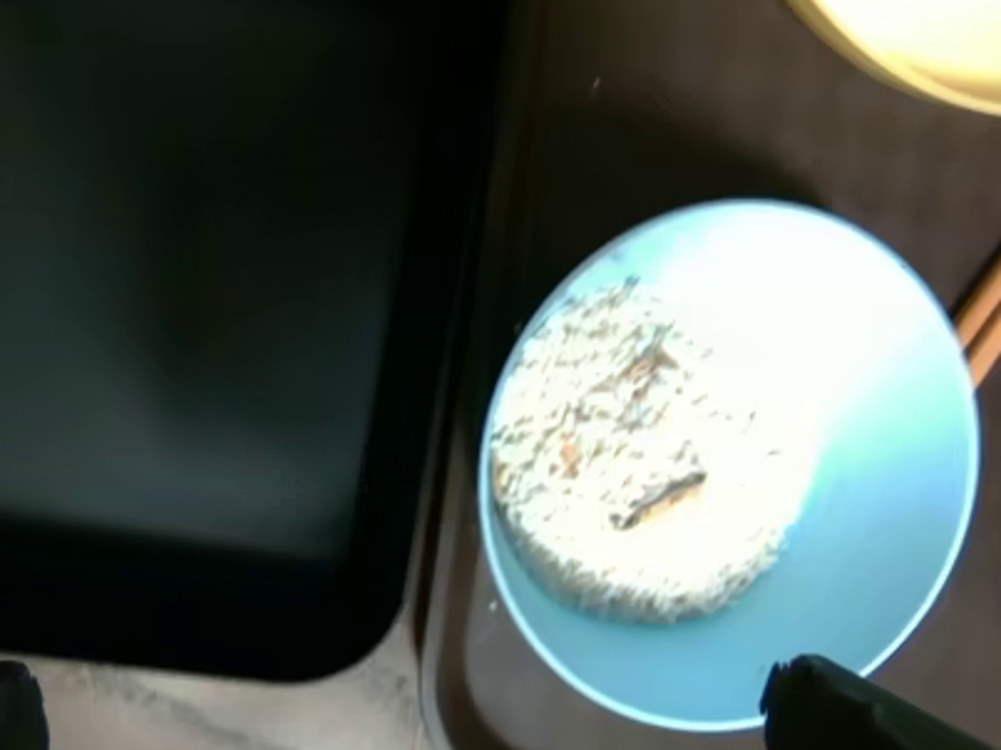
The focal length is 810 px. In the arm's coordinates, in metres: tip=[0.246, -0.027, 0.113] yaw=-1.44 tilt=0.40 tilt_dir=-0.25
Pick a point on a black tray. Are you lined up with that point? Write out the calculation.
Black tray: at (38, 219)
Where the gripper would land: (326, 505)
Gap right in the picture ≈ -0.071 m
Gap up in the picture ≈ 0.072 m
Picture right, in the arm's axes = (cos(yaw), sin(yaw)) = (cos(-1.44), sin(-1.44)) = (0.130, -0.991)
Picture up, in the arm's axes = (-sin(yaw), cos(yaw)) = (0.991, 0.130)
Move = gap right · picture right + gap up · picture up = -0.071 · (0.130, -0.991) + 0.072 · (0.991, 0.130) = (0.062, 0.080) m
Goal = tip + move = (0.246, -0.027) + (0.062, 0.080) = (0.308, 0.053) m
Length of the move = √(0.062² + 0.080²) = 0.101 m
Lined up (within 0.02 m)? 0.101 ≥ 0.02, so no
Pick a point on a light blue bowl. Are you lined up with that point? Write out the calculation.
Light blue bowl: at (778, 274)
Where the gripper would land: (326, 505)
Gap right in the picture ≈ 0.115 m
Gap up in the picture ≈ 0.062 m
Picture right, in the arm's axes = (cos(yaw), sin(yaw)) = (cos(-1.44), sin(-1.44)) = (0.130, -0.991)
Picture up, in the arm's axes = (-sin(yaw), cos(yaw)) = (0.991, 0.130)
Move = gap right · picture right + gap up · picture up = 0.115 · (0.130, -0.991) + 0.062 · (0.991, 0.130) = (0.076, -0.106) m
Goal = tip + move = (0.246, -0.027) + (0.076, -0.106) = (0.322, -0.133) m
Length of the move = √(0.076² + (-0.106)²) = 0.130 m
Lined up (within 0.02 m)? 0.130 ≥ 0.02, so no
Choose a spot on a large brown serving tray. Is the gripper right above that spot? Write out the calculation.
Large brown serving tray: at (684, 103)
Where the gripper would land: (326, 505)
Gap right in the picture ≈ 0.095 m
Gap up in the picture ≈ 0.109 m
Picture right, in the arm's axes = (cos(yaw), sin(yaw)) = (cos(-1.44), sin(-1.44)) = (0.130, -0.991)
Picture up, in the arm's axes = (-sin(yaw), cos(yaw)) = (0.991, 0.130)
Move = gap right · picture right + gap up · picture up = 0.095 · (0.130, -0.991) + 0.109 · (0.991, 0.130) = (0.120, -0.080) m
Goal = tip + move = (0.246, -0.027) + (0.120, -0.080) = (0.366, -0.107) m
Length of the move = √(0.120² + (-0.080)²) = 0.144 m
Lined up (within 0.02 m)? 0.144 ≥ 0.02, so no
